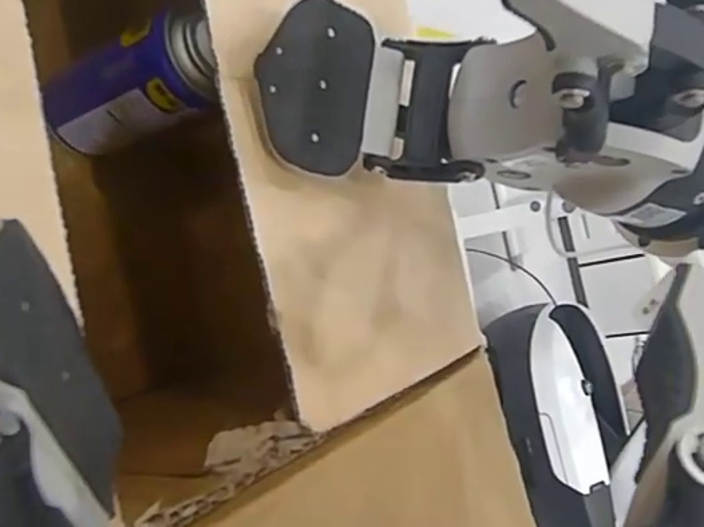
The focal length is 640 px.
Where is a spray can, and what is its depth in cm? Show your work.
Location: (155, 78)
Edge pixels: (113, 41), (151, 133)
Size in pixels = √((151 - 113)² + (133 - 41)²) = 100 px
Actual size ≈ 3.8 cm
Depth = focal length · actual size / size in pixels = 640 · 3.8 / 100 = 24.3 cm
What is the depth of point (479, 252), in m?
2.233
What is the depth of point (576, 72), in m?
0.141
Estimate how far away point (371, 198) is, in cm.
23.7
